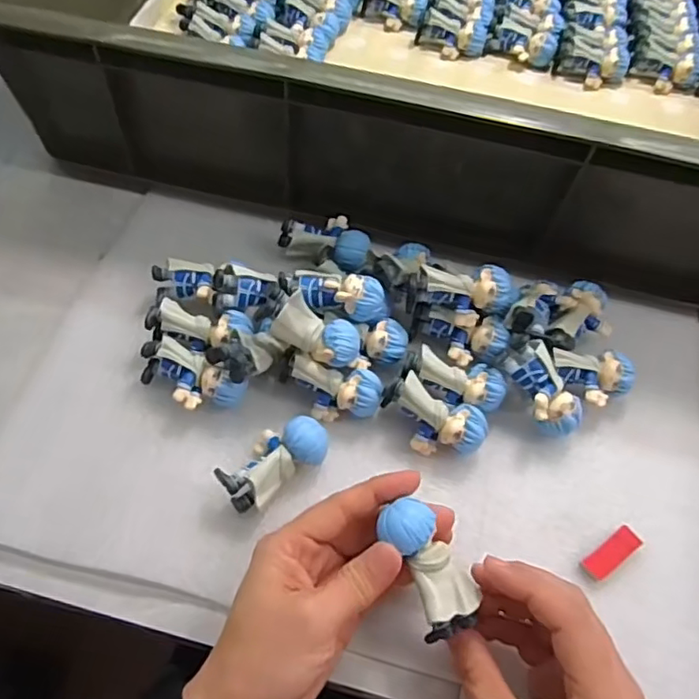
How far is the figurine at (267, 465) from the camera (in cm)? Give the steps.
Endpoints: (229, 496), (323, 426)
Physical span ≈ 6.5 cm
Span in pixels = √((323 - 229)² + (496 - 426)²) = 117 px
Focal length ≈ 600 px
Depth = focal length · physical span / span in pixels = 600 · 6.5 / 117 = 33.3 cm
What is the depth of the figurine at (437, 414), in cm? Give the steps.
Endpoints: (383, 393), (478, 448)
Physical span ≈ 6.4 cm
Span in pixels = √((478 - 383)² + (448 - 393)²) = 110 px
Depth = focal length · physical span / span in pixels = 600 · 6.4 / 110 = 34.9 cm
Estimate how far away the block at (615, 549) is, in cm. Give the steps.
Endpoints: (587, 575), (635, 532)
Physical span ≈ 3.5 cm
Span in pixels = √((635 - 587)² + (575 - 532)²) = 64 px
Depth = focal length · physical span / span in pixels = 600 · 3.5 / 64 = 32.8 cm
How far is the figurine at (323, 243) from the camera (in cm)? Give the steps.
Endpoints: (280, 227), (371, 251)
Physical span ≈ 6.5 cm
Span in pixels = √((371 - 280)² + (251 - 227)²) = 94 px
Depth = focal length · physical span / span in pixels = 600 · 6.5 / 94 = 41.5 cm
